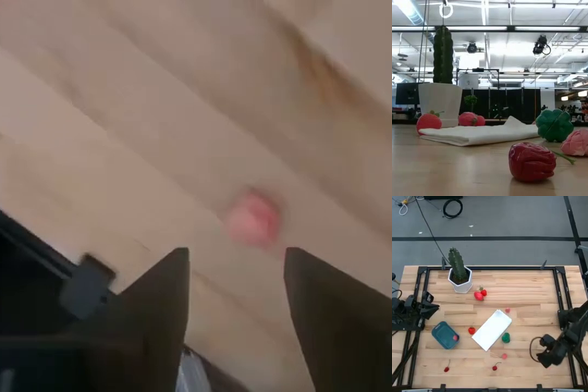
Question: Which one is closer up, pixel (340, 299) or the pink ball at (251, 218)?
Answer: Pixel (340, 299) is nearer.

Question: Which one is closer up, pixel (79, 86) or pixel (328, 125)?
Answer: Pixel (328, 125) is nearer.

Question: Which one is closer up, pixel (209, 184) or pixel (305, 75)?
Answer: Pixel (305, 75) is nearer.

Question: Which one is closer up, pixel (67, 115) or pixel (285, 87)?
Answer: Pixel (285, 87) is nearer.

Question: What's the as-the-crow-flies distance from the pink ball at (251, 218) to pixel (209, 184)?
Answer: Best guess: 30 mm.

